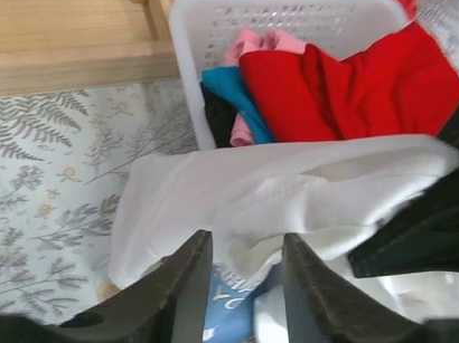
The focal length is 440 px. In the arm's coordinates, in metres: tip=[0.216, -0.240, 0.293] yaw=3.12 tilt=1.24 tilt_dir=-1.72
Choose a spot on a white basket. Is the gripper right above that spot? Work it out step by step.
White basket: at (340, 19)
Spot straight below the gripper: (141, 304)
Offset right in the image ~ 0.182 m
Offset up in the image ~ 0.303 m
Image right, in the arm's axes = (cos(yaw), sin(yaw)) = (cos(3.12), sin(3.12)) = (-1.000, 0.022)
Image up, in the arm's axes = (-sin(yaw), cos(yaw)) = (-0.022, -1.000)
Move = offset right * image right + offset up * image up = 0.182 * (-1.000, 0.022) + 0.303 * (-0.022, -1.000) = (-0.189, -0.299) m
Goal = tip + move = (0.216, -0.240) + (-0.189, -0.299) = (0.027, -0.539) m
Distance to move = sqrt((-0.189)**2 + (-0.299)**2) = 0.354 m
Lined up (within 0.02 m)? 0.354 >= 0.02, so no
